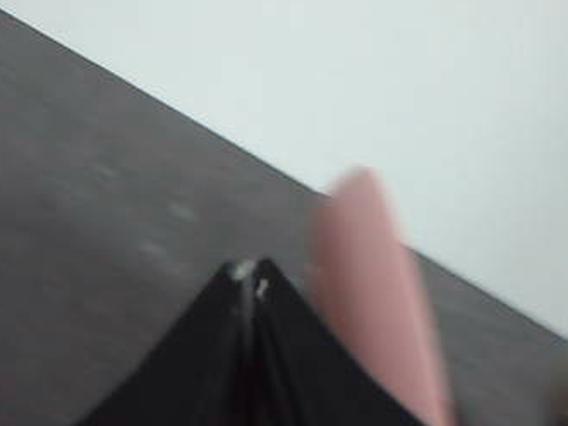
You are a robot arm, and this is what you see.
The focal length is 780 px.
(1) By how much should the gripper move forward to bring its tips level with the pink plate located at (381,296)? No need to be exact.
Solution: Approx. 110 mm
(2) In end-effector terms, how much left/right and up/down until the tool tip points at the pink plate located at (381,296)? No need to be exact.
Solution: Right: 42 mm / down: 78 mm
